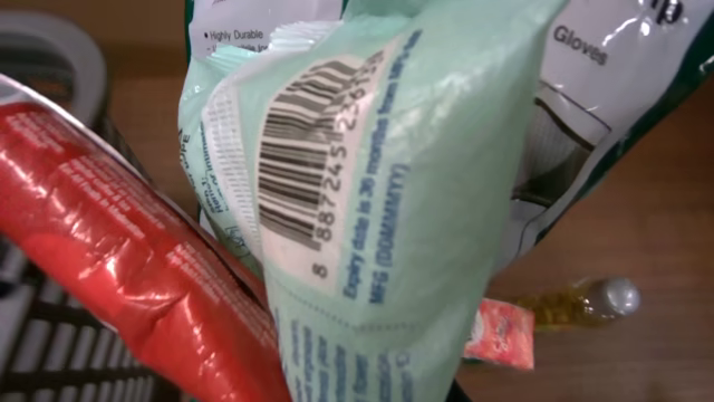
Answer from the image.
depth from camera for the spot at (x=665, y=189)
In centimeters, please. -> Looking through the camera, the spot at (x=665, y=189) is about 52.1 centimeters away.
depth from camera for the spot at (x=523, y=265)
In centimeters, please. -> Looking through the camera, the spot at (x=523, y=265) is about 46.5 centimeters away.
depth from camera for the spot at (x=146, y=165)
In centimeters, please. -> Looking through the camera, the spot at (x=146, y=165) is about 50.5 centimeters away.
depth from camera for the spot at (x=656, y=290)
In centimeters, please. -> Looking through the camera, the spot at (x=656, y=290) is about 45.9 centimeters away.
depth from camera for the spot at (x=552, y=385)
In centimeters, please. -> Looking through the camera, the spot at (x=552, y=385) is about 41.1 centimeters away.
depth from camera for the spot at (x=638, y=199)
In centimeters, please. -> Looking through the camera, the spot at (x=638, y=199) is about 51.2 centimeters away.
